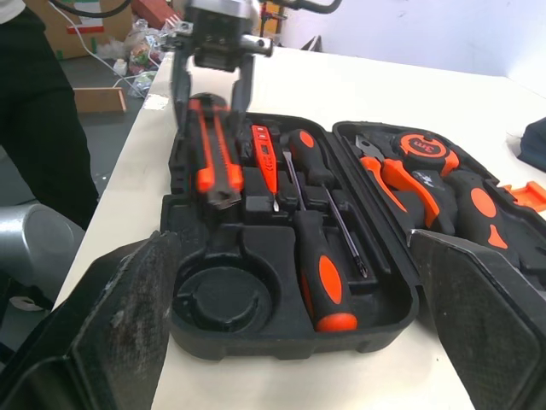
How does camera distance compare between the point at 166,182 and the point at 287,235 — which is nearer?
the point at 287,235

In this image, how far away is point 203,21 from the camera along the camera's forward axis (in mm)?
244

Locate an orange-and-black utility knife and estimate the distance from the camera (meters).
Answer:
[214,158], 0.237 meters

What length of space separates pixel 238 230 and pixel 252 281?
38 millimetres

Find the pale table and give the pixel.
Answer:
[368, 84]

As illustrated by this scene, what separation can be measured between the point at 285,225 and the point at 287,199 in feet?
0.07

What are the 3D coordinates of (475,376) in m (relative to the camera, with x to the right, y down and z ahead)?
(0.042, 0.036, 0.069)

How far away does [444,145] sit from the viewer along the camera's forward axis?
345 millimetres

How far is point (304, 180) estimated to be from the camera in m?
0.28

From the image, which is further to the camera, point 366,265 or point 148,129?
point 148,129

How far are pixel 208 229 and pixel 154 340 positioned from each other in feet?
0.47

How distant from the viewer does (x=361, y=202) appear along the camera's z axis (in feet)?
0.83

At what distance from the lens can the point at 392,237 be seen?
22.8cm

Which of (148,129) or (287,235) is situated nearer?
(287,235)

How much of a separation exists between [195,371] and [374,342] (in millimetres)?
92

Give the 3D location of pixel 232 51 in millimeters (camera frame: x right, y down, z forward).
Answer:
(-33, -125, 269)

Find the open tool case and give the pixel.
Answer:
[374, 328]

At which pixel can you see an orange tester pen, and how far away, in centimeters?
(264, 155), 29.1 centimeters

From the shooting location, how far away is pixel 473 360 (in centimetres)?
7.0

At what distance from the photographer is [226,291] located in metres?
0.19

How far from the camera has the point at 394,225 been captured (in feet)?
0.78
